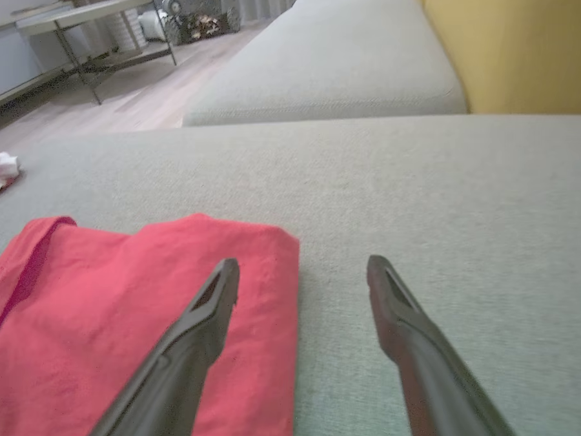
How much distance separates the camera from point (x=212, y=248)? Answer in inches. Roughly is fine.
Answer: 7
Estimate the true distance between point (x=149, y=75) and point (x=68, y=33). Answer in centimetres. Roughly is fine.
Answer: 81
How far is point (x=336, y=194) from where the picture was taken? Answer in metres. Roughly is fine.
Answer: 0.28
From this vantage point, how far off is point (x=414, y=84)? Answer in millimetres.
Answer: 572
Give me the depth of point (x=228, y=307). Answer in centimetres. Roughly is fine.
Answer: 9
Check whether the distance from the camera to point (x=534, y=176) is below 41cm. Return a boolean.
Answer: true
